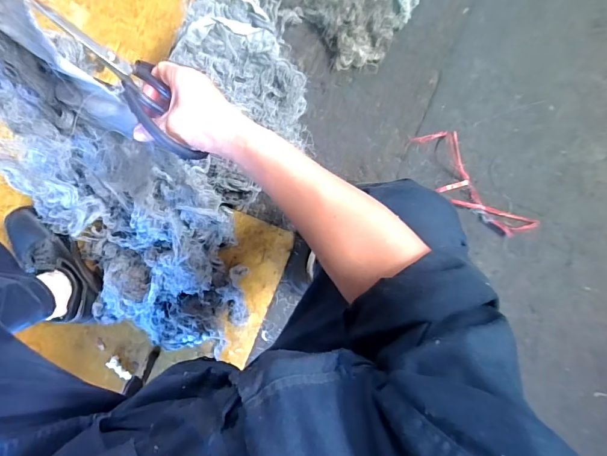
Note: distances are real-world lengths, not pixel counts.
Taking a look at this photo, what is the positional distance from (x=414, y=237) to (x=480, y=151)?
2.311 feet

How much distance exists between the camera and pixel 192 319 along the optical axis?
74.1cm

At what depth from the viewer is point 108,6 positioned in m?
0.809

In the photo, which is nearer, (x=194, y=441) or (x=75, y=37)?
(x=194, y=441)

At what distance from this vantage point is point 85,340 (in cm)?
78.5

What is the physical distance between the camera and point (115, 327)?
79.7cm

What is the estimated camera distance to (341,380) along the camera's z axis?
0.855ft

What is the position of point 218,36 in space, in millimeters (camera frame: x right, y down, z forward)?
(-155, -347, 685)

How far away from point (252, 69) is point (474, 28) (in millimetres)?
568

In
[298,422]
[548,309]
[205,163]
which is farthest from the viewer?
[548,309]

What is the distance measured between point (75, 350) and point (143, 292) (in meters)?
0.230

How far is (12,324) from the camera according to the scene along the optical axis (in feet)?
1.822

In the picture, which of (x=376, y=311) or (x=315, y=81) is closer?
(x=376, y=311)

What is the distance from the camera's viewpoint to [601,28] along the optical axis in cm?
99.1

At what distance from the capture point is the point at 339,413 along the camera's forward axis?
0.784 ft

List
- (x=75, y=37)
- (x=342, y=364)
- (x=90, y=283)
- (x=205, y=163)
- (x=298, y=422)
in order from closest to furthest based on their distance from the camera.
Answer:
(x=298, y=422) < (x=342, y=364) < (x=75, y=37) < (x=205, y=163) < (x=90, y=283)

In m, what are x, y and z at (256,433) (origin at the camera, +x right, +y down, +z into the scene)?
(-0.027, 0.118, 0.217)

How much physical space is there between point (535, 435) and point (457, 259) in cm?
12.1

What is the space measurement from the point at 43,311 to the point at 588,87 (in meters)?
1.278

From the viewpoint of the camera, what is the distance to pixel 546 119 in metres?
0.923

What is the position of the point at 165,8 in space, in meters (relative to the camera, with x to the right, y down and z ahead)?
(-0.300, -0.479, 0.824)

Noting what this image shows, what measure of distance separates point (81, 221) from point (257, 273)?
0.450 metres
